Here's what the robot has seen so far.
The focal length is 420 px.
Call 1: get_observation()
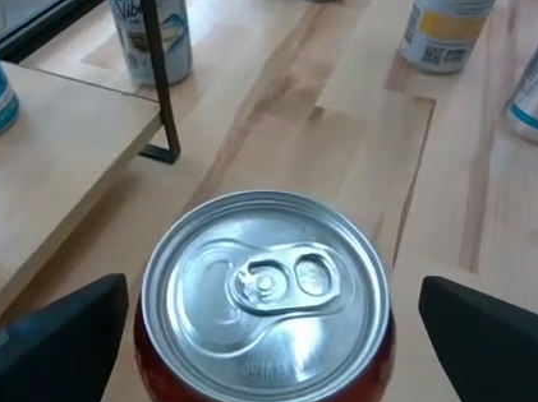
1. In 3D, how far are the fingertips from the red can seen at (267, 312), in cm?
about 2.3 cm
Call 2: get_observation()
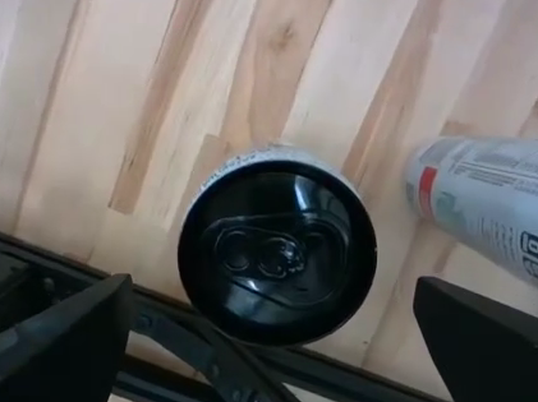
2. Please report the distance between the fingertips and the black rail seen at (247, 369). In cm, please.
about 14.7 cm
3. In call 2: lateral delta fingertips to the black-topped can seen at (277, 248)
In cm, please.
right: 0.1 cm
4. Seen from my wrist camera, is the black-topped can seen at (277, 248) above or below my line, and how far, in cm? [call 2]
up: 1.0 cm
